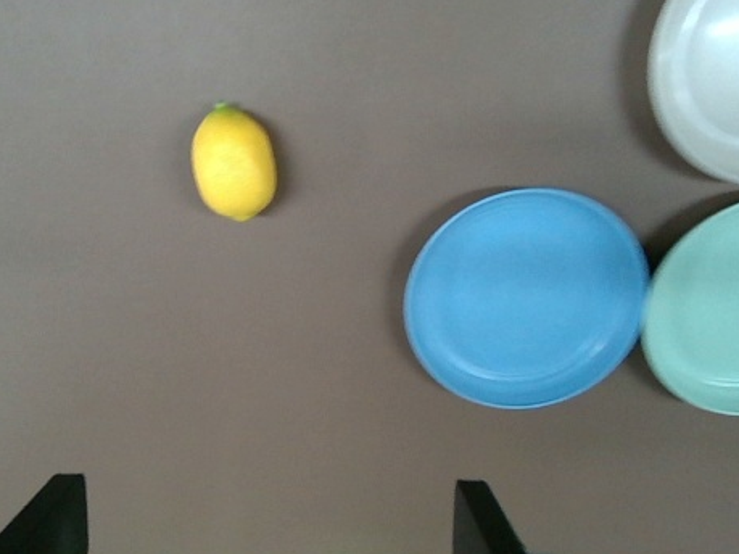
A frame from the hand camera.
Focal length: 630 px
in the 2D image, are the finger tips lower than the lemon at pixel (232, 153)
Yes.
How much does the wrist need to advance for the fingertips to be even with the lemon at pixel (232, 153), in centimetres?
About 31.3 cm, forward only.
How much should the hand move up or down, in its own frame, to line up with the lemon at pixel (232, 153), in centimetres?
Shift 12.5 cm up.
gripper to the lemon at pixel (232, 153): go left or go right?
I'm going with left.
